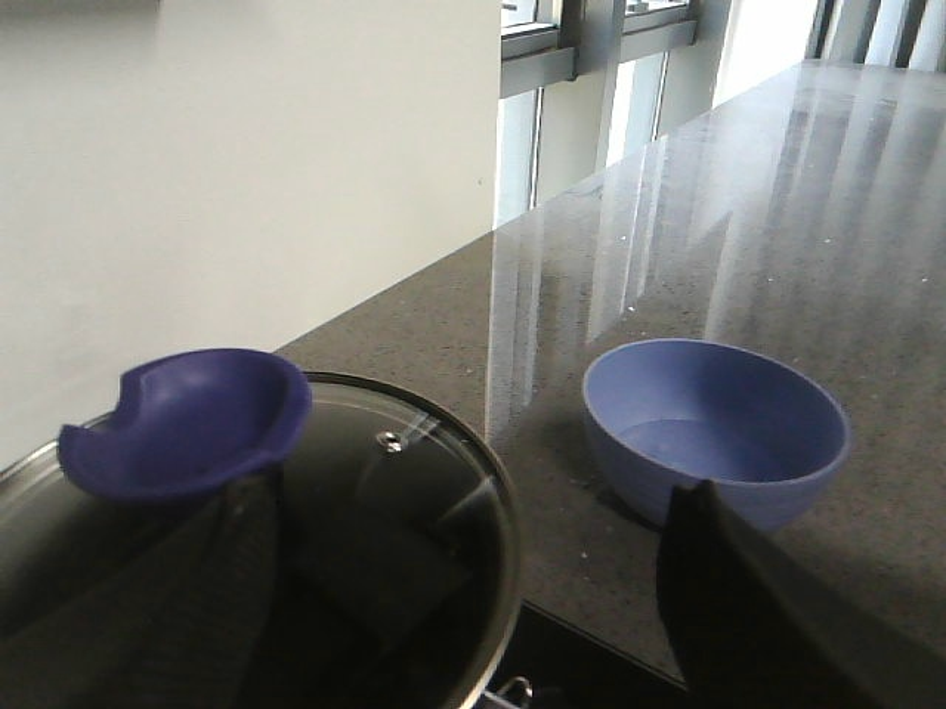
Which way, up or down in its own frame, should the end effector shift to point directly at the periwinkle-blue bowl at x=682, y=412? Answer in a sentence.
In the gripper frame, the vertical direction toward the periwinkle-blue bowl at x=682, y=412 is down.
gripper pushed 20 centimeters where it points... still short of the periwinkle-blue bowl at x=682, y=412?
yes
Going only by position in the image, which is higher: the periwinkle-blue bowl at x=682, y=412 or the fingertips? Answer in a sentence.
The periwinkle-blue bowl at x=682, y=412 is higher in the image.
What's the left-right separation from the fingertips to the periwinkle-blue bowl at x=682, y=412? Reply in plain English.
14.3 centimeters right to line up with the periwinkle-blue bowl at x=682, y=412.
